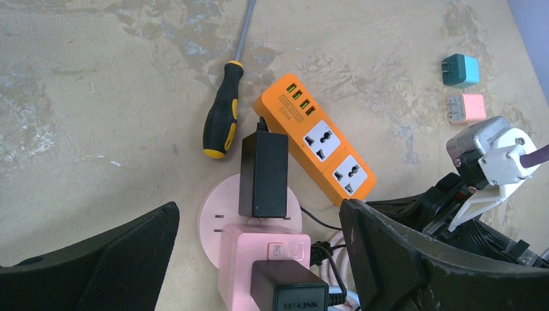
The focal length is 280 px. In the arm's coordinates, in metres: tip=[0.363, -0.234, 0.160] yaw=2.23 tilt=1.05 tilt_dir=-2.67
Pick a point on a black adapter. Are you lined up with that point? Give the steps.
Black adapter: pixel (263, 159)
Going straight down, the gripper lands at: (228, 205)
Offset right in the image: about 0.020 m
Offset up in the image: about 0.037 m
Image right, in the arm's axes = (cos(yaw), sin(yaw)) = (cos(2.23), sin(2.23)) = (-0.612, 0.790)
Image up, in the arm's axes = (-sin(yaw), cos(yaw)) = (-0.790, -0.612)
Move = offset right * image right + offset up * image up = 0.020 * (-0.612, 0.790) + 0.037 * (-0.790, -0.612) = (-0.041, -0.007) m
Goal = tip + move = (0.363, -0.234) + (-0.041, -0.007) = (0.322, -0.241) m
Distance to move = sqrt((-0.041)^2 + (-0.007)^2) = 0.042 m
Lined up (within 0.02 m)? 0.042 >= 0.02, so no
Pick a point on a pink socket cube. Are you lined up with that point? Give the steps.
Pink socket cube: pixel (252, 243)
Going straight down, the gripper lands at: (228, 205)
Offset right in the image: about 0.009 m
Offset up in the image: about -0.027 m
Image right, in the arm's axes = (cos(yaw), sin(yaw)) = (cos(2.23), sin(2.23)) = (-0.612, 0.790)
Image up, in the arm's axes = (-sin(yaw), cos(yaw)) = (-0.790, -0.612)
Move = offset right * image right + offset up * image up = 0.009 * (-0.612, 0.790) + (-0.027) * (-0.790, -0.612) = (0.016, 0.024) m
Goal = tip + move = (0.363, -0.234) + (0.016, 0.024) = (0.379, -0.210) m
Distance to move = sqrt(0.016^2 + 0.024^2) = 0.029 m
Lined up (within 0.02 m)? 0.029 >= 0.02, so no
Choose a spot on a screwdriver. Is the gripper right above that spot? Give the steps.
Screwdriver: pixel (220, 126)
Going straight down, the gripper lands at: (228, 205)
Offset right in the image: about -0.011 m
Offset up in the image: about 0.072 m
Image right, in the arm's axes = (cos(yaw), sin(yaw)) = (cos(2.23), sin(2.23)) = (-0.612, 0.790)
Image up, in the arm's axes = (-sin(yaw), cos(yaw)) = (-0.790, -0.612)
Move = offset right * image right + offset up * image up = -0.011 * (-0.612, 0.790) + 0.072 * (-0.790, -0.612) = (-0.050, -0.053) m
Goal = tip + move = (0.363, -0.234) + (-0.050, -0.053) = (0.313, -0.287) m
Distance to move = sqrt((-0.050)^2 + (-0.053)^2) = 0.073 m
Lined up (within 0.02 m)? 0.073 >= 0.02, so no
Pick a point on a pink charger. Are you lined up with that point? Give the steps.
Pink charger: pixel (465, 103)
Going straight down, the gripper lands at: (228, 205)
Offset right in the image: about 0.327 m
Offset up in the image: about 0.143 m
Image right, in the arm's axes = (cos(yaw), sin(yaw)) = (cos(2.23), sin(2.23)) = (-0.612, 0.790)
Image up, in the arm's axes = (-sin(yaw), cos(yaw)) = (-0.790, -0.612)
Move = offset right * image right + offset up * image up = 0.327 * (-0.612, 0.790) + 0.143 * (-0.790, -0.612) = (-0.313, 0.171) m
Goal = tip + move = (0.363, -0.234) + (-0.313, 0.171) = (0.050, -0.063) m
Distance to move = sqrt((-0.313)^2 + 0.171^2) = 0.357 m
Lined up (within 0.02 m)? 0.357 >= 0.02, so no
